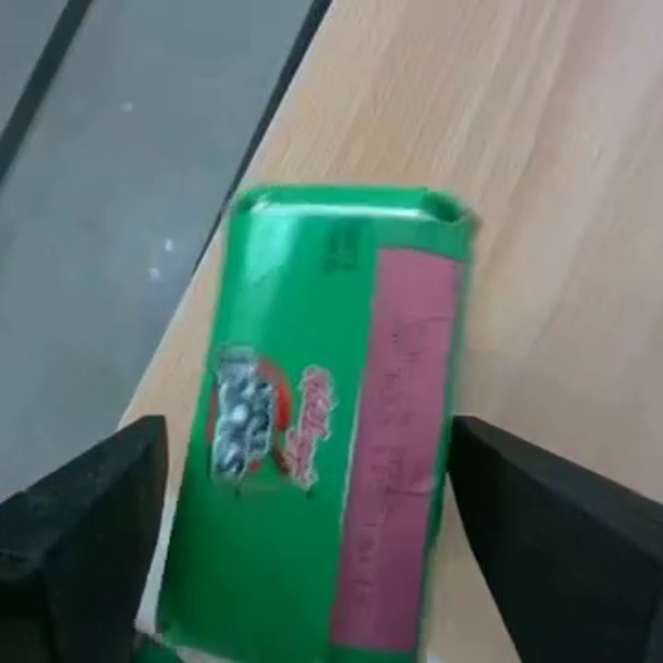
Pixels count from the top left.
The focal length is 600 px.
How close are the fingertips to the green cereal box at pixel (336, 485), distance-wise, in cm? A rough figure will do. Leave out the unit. 2
